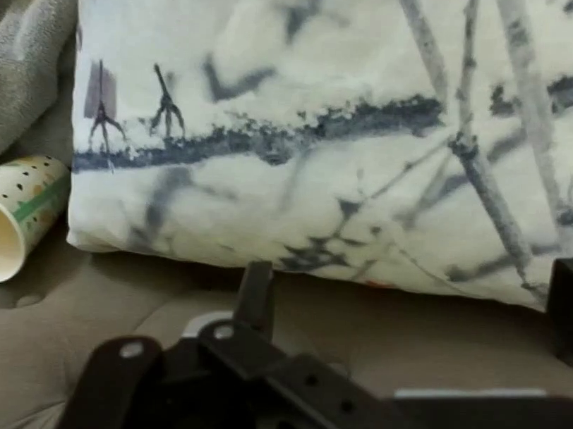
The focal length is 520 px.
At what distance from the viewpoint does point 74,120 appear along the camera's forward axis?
14.48 inches

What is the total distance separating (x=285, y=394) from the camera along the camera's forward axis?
88mm

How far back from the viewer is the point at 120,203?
0.34 metres

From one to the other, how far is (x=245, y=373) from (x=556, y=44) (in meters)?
0.22

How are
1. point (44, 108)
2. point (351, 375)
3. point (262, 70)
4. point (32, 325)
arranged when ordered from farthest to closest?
point (44, 108) → point (32, 325) → point (351, 375) → point (262, 70)

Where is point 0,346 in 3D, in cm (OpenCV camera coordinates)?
(-18.4, 8.6, 34.6)

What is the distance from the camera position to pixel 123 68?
317mm

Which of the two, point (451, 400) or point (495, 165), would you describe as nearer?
point (451, 400)

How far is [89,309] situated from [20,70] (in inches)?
8.40

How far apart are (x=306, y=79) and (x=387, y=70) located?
0.04 metres

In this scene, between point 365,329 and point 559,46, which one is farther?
point 365,329

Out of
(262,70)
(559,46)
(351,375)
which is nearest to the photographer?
(559,46)

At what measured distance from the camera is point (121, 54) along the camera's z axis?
317 mm

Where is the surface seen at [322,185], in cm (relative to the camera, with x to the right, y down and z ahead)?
(1.9, -1.5, 27.3)

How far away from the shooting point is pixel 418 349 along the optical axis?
0.33 metres

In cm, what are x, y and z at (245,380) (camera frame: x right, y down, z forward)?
(-0.8, 3.1, 9.6)

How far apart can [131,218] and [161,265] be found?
0.307 feet

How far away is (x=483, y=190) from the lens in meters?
0.25

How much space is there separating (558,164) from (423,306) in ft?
0.50

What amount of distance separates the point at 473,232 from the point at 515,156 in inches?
1.67

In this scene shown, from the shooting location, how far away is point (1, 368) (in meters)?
0.33

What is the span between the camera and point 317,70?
0.860 ft

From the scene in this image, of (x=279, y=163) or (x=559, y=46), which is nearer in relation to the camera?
(x=559, y=46)
